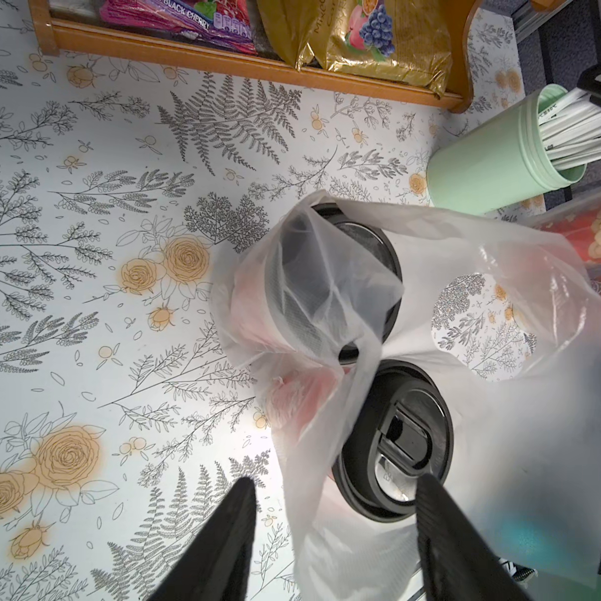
The separation between the fingertips and the black-lidded cups at <392, 447> measures 4.2 in.
